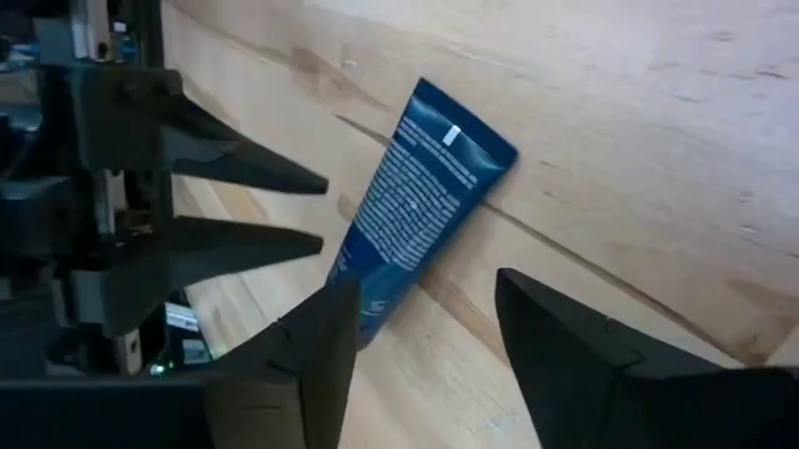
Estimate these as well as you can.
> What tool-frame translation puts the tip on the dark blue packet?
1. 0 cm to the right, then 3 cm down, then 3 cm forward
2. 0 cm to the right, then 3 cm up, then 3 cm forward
2
